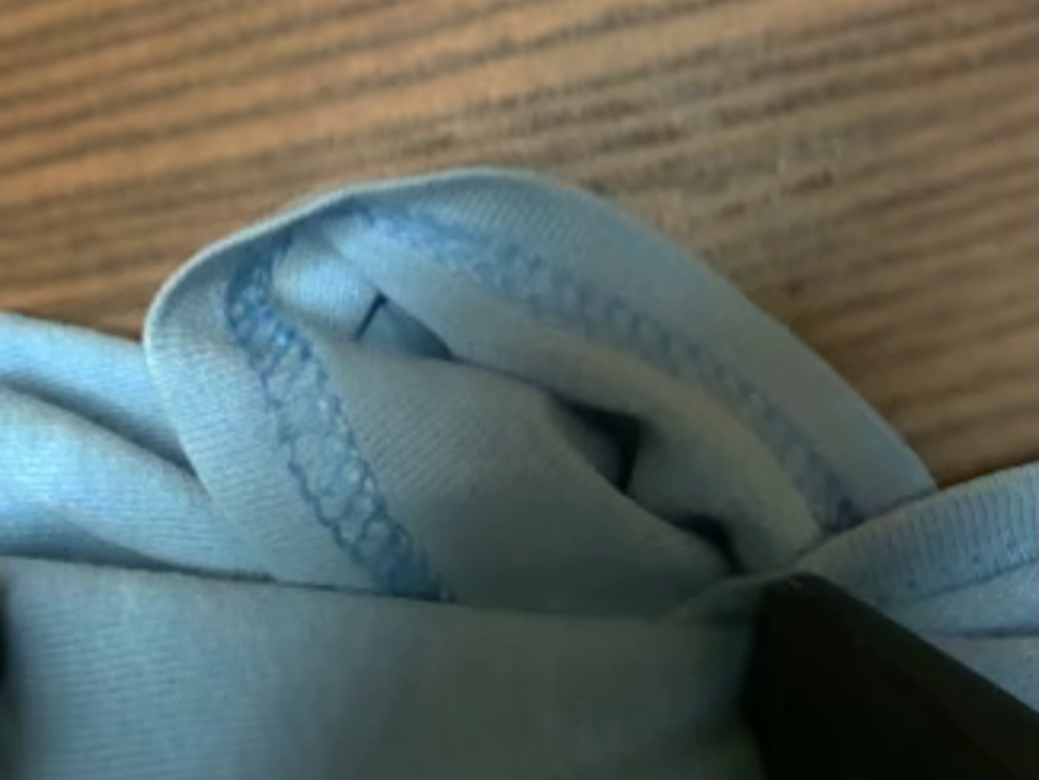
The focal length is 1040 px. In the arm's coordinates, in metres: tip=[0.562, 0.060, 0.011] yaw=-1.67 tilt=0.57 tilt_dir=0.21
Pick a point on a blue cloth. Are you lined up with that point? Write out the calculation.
Blue cloth: at (375, 525)
Where the gripper would land: (386, 607)
Error right in the image ≈ -0.002 m
Error up in the image ≈ 0.008 m
Image right, in the arm's axes = (cos(yaw), sin(yaw)) = (cos(-1.67), sin(-1.67)) = (-0.099, -0.995)
Image up, in the arm's axes = (-sin(yaw), cos(yaw)) = (0.995, -0.099)
Move = error right × image right + error up × image up = -0.002 × (-0.099, -0.995) + 0.008 × (0.995, -0.099) = (0.008, 0.001) m
Goal = tip + move = (0.562, 0.060) + (0.008, 0.001) = (0.570, 0.061) m
Length of the move = √(0.008² + 0.001²) = 0.008 m
Lined up (within 0.02 m)? 0.008 < 0.02, so yes
